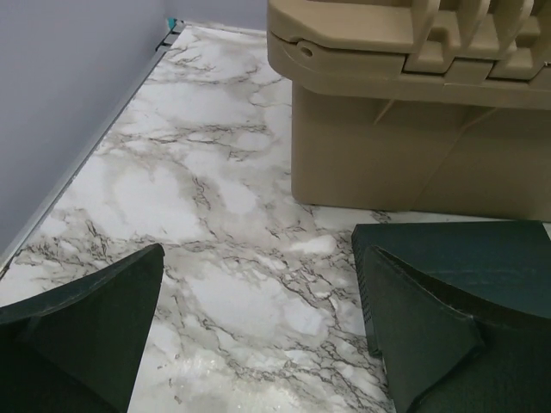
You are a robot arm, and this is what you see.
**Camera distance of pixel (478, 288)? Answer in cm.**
24.8

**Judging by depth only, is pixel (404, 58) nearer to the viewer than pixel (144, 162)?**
Yes.

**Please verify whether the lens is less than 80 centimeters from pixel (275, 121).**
Yes.

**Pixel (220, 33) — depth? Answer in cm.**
45.8

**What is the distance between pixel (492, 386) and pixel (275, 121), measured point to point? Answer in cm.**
33.7

